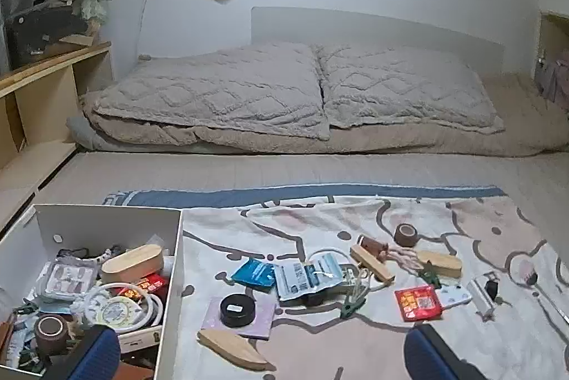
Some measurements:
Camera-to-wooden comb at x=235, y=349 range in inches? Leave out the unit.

16.0

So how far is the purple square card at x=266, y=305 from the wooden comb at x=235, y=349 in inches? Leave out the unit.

3.8

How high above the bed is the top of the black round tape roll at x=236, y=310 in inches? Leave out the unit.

0.7

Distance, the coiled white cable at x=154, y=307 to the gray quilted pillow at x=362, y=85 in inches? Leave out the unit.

35.5

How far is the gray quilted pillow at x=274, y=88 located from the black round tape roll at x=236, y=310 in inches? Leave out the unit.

28.9

